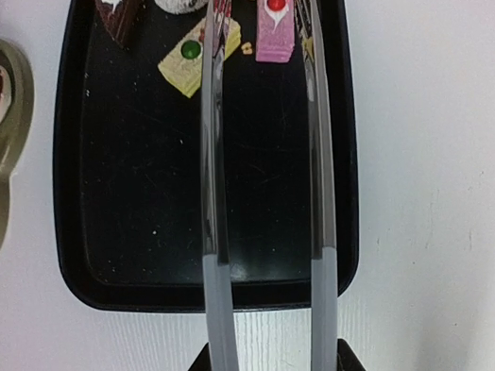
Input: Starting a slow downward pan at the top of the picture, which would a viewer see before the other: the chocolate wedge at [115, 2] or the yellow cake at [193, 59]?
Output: The chocolate wedge.
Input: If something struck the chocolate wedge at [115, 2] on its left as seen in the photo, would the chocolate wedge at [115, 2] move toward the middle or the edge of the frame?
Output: The middle.
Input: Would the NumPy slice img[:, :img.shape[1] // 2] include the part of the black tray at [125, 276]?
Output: Yes.
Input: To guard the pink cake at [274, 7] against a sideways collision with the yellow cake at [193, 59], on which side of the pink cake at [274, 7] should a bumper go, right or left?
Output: Left.
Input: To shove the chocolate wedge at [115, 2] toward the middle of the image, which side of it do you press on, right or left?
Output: Left.
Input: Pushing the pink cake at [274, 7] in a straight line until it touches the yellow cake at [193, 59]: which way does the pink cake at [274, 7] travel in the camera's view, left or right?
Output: Left.
